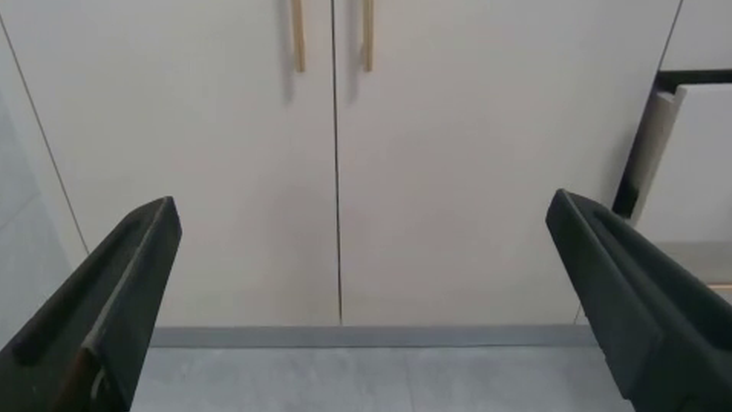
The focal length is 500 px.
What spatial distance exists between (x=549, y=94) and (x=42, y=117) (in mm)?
663

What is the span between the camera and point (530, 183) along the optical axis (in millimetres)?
739

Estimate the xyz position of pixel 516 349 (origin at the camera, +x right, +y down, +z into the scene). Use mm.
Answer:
(290, 281, 974)

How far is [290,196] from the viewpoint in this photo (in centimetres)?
72.6

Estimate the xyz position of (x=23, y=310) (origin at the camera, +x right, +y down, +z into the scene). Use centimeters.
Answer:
(-47.2, 14.3, 64.0)

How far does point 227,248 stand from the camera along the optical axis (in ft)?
2.52

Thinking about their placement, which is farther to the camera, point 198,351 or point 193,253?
point 198,351

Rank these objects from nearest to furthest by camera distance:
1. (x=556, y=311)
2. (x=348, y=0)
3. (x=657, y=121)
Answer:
(x=348, y=0)
(x=657, y=121)
(x=556, y=311)

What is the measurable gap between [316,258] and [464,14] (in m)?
0.41

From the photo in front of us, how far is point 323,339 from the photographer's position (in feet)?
3.12

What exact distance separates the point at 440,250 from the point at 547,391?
1.173ft

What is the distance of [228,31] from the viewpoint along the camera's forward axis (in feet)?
1.95

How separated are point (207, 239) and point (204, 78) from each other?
255mm

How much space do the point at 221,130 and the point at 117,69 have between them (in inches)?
5.74

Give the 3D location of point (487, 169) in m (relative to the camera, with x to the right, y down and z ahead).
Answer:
(0.169, -0.051, 0.722)

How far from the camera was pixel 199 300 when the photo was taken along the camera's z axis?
82.5 cm

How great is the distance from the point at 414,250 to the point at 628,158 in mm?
330

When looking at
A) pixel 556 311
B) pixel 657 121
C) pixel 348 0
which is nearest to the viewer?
pixel 348 0

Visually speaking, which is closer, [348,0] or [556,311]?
[348,0]

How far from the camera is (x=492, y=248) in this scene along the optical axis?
0.80m

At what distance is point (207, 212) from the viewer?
72.8cm

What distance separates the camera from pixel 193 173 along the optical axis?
693 mm

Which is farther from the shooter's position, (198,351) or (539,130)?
(198,351)
